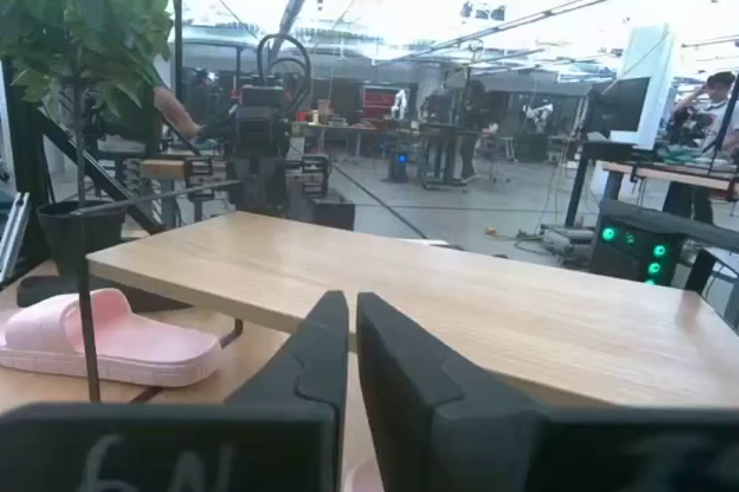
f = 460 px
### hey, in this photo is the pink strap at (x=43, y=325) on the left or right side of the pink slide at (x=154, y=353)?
left

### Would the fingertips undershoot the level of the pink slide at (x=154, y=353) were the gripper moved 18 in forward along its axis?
no

